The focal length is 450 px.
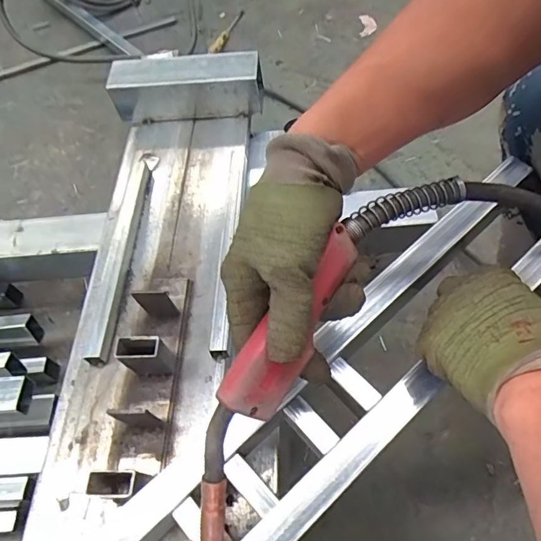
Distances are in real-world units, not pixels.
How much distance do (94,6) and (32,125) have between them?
0.390 metres

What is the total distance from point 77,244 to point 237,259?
20.00 inches

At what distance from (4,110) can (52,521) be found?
104.3 cm

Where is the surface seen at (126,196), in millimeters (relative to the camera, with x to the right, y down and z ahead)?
(-187, -95, 608)

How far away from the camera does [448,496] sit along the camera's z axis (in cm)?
63.7

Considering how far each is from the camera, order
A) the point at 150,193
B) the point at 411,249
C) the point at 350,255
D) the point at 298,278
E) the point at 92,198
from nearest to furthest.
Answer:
1. the point at 298,278
2. the point at 350,255
3. the point at 411,249
4. the point at 150,193
5. the point at 92,198

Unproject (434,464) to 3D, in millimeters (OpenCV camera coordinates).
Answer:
(247, 292, 655)

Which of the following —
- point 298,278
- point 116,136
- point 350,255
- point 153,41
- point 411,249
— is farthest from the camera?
point 153,41

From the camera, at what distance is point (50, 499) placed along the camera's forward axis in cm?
42.4

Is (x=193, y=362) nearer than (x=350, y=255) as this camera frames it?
No

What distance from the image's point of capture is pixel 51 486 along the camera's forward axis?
0.430 m

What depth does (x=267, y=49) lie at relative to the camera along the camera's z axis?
3.932ft

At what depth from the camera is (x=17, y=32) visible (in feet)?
4.038

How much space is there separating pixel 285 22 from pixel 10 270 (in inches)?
37.04

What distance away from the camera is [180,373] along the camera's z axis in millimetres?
464

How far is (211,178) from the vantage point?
607mm

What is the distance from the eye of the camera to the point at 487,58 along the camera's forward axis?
316 mm

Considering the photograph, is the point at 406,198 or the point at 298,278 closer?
the point at 298,278

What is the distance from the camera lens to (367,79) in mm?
311

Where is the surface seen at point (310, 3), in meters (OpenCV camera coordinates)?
(0.112, -0.728, 1.276)

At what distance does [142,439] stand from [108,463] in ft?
0.122

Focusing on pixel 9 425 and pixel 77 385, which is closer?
pixel 77 385
